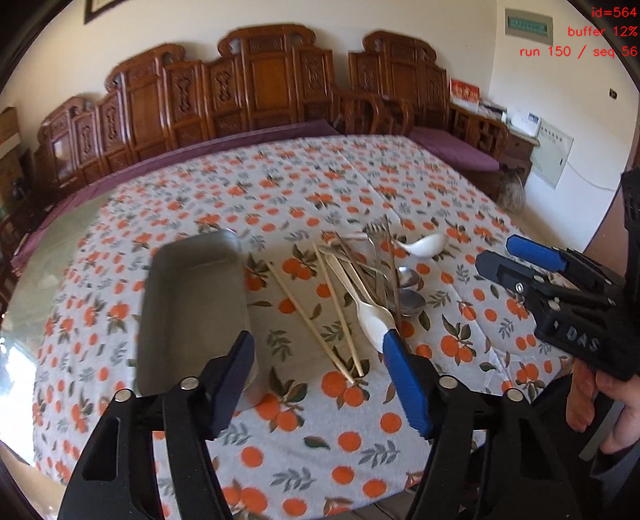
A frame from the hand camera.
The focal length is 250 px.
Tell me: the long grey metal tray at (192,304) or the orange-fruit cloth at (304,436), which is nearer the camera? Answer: The orange-fruit cloth.
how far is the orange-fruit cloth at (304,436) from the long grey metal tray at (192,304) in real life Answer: Roughly 20.5 cm.
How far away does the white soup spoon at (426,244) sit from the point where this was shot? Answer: Roughly 30.3 cm.
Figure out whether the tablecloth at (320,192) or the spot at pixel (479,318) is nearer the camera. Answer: The spot at pixel (479,318).
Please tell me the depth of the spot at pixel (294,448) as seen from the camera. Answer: Roughly 17.9 cm.
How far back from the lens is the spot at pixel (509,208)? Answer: Roughly 135.1 cm.
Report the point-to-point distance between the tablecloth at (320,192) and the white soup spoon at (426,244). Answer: Roughly 23.6 cm.
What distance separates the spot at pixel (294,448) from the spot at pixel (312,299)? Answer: Roughly 16.9 cm.
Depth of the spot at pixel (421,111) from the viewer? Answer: Roughly 123.6 cm.
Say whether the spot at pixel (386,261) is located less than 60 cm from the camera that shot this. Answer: Yes.
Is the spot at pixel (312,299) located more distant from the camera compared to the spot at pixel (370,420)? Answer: Yes.
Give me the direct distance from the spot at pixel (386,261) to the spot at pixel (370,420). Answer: Roughly 20.9 cm.
